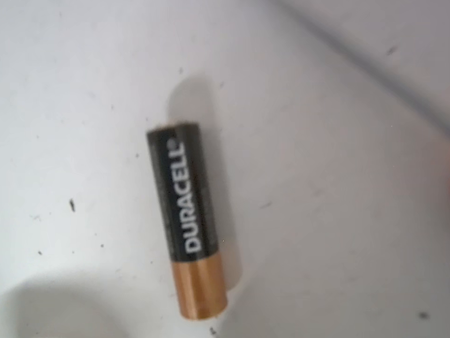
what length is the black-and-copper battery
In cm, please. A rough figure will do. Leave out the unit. 5
